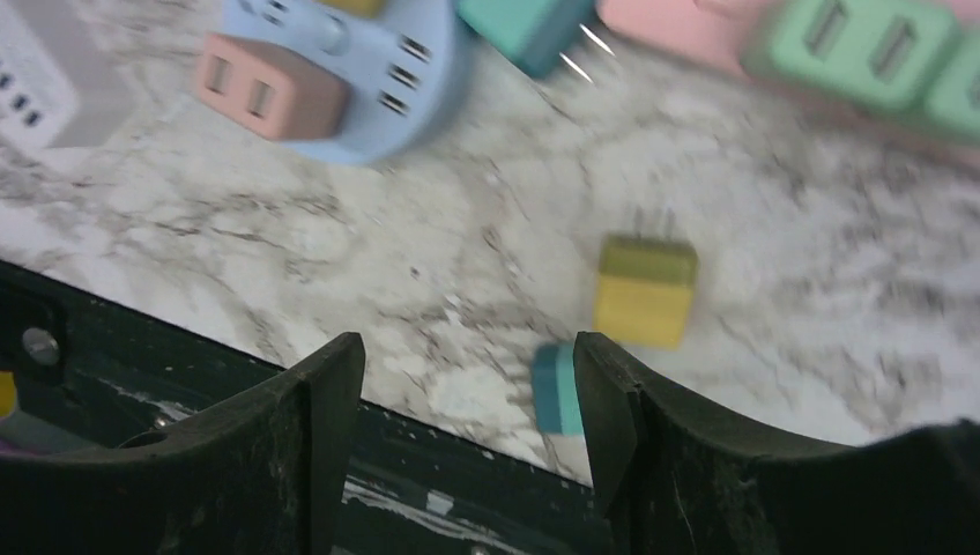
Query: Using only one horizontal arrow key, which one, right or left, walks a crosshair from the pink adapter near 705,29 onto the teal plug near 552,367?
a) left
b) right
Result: a)
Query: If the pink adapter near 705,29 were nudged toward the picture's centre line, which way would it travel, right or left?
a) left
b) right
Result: a)
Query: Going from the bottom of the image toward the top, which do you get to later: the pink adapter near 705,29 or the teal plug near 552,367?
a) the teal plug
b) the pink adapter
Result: b)
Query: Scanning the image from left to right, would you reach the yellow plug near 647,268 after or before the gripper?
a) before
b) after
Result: b)
